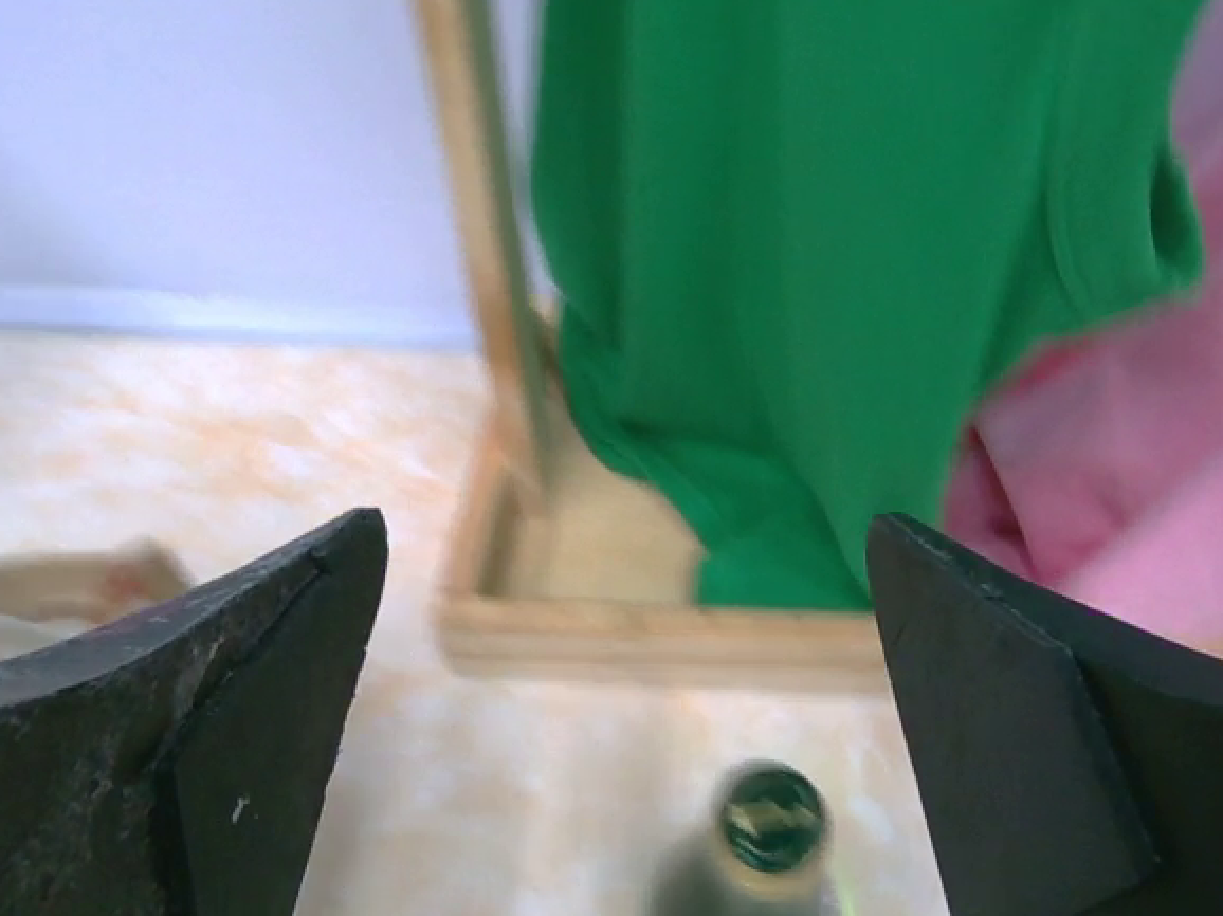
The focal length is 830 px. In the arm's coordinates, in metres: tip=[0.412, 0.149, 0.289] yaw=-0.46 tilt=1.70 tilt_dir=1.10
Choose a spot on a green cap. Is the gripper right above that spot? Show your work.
Green cap: at (771, 813)
Spot straight below the gripper: below the picture
Gap right in the picture ~ 0.031 m
Gap up in the picture ~ -0.019 m (measured parallel to the ground, though from here the point appears above the landing spot)
Picture right, in the arm's axes = (cos(yaw), sin(yaw)) = (cos(-0.46), sin(-0.46)) = (0.896, -0.444)
Picture up, in the arm's axes = (-sin(yaw), cos(yaw)) = (0.444, 0.896)
Move = gap right * picture right + gap up * picture up = 0.031 * (0.896, -0.444) + (-0.019) * (0.444, 0.896) = (0.019, -0.031) m
Target = tip + move = (0.412, 0.149) + (0.019, -0.031) = (0.431, 0.118) m
Distance to move = sqrt(0.019**2 + (-0.031)**2) = 0.036 m
Lined up (within 0.02 m)? 0.036 >= 0.02, so no
